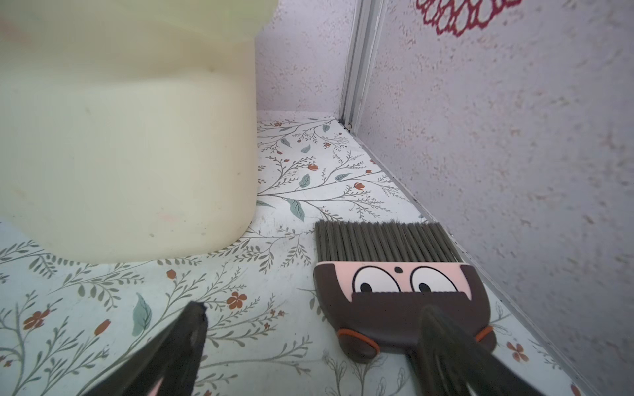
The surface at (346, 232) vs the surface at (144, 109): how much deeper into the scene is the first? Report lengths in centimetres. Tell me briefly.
Close to 11.0 cm.
